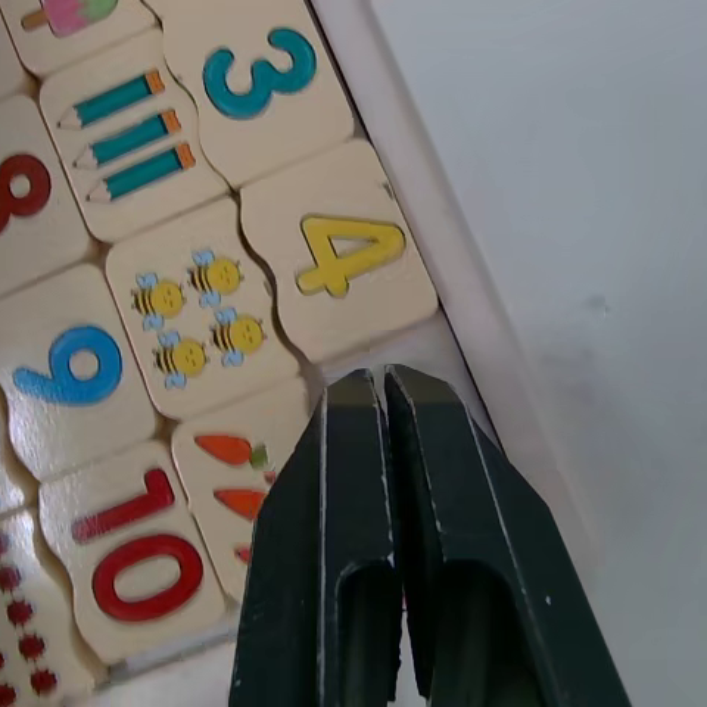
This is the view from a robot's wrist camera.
required jaw opening for the tile at 324,221 = 2.6 centimetres
